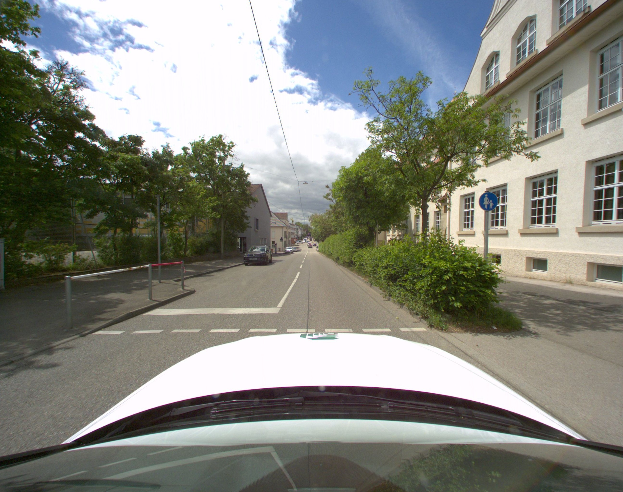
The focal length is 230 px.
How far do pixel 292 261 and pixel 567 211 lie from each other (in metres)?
18.0

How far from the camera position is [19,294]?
6.56 metres

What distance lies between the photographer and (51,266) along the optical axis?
959 centimetres

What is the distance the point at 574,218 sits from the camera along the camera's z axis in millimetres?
9043

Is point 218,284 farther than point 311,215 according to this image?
No

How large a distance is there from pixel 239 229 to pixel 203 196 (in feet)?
30.2

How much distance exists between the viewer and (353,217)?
1246 cm

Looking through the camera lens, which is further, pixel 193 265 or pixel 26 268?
pixel 193 265

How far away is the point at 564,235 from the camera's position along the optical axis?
30.8 feet

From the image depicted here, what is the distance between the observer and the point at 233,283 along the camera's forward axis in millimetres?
9479

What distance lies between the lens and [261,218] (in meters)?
46.1

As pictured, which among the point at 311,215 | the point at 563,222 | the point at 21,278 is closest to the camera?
the point at 21,278

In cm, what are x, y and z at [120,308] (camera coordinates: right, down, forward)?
(-443, 142, 527)

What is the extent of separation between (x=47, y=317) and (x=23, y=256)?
19.5 feet

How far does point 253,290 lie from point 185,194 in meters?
11.7

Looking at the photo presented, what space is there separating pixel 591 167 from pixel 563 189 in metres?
1.02

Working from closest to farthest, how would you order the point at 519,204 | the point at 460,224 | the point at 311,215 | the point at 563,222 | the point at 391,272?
the point at 391,272 → the point at 563,222 → the point at 519,204 → the point at 460,224 → the point at 311,215

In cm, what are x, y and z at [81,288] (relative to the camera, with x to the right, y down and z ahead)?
(-755, 140, 750)

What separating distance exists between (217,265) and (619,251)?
19293mm

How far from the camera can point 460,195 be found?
52.2ft

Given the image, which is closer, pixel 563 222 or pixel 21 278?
pixel 21 278

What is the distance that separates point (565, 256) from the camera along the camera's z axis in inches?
366

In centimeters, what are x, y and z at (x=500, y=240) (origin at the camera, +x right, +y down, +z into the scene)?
(993, -23, 1251)
